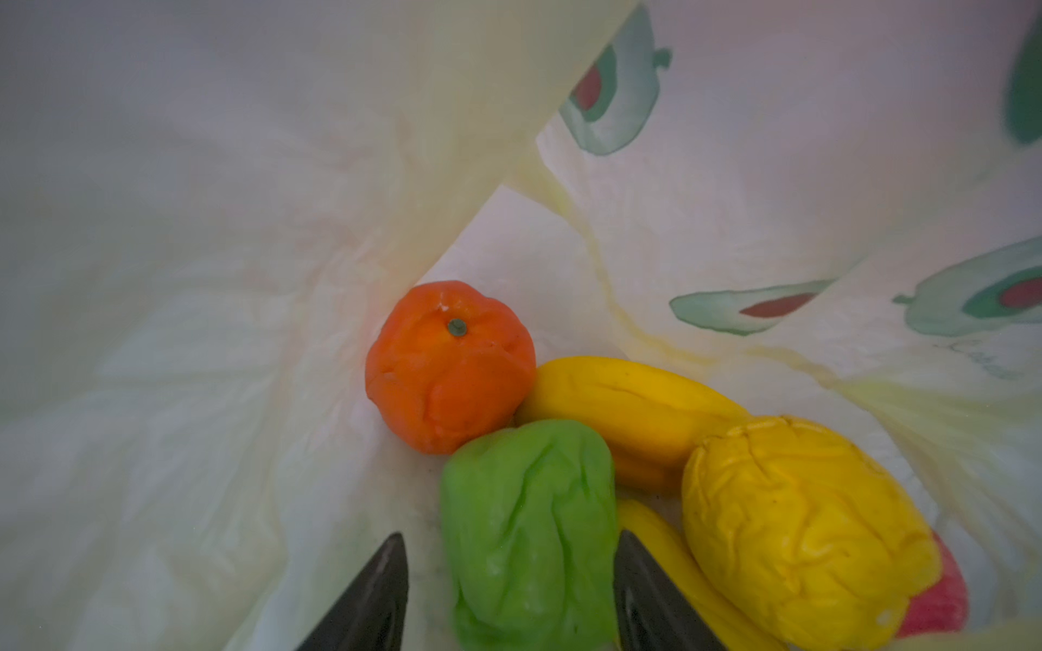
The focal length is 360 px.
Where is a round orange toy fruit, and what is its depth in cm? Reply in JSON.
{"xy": [448, 375], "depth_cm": 13.9}
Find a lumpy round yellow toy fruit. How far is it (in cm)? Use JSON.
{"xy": [801, 529], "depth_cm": 10.5}
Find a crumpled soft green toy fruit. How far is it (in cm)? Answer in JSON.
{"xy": [529, 536], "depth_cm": 11.2}
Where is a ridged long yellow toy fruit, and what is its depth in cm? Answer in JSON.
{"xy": [631, 411], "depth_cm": 16.6}
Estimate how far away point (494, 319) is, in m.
0.153
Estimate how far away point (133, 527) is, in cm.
14.1
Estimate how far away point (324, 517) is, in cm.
15.7
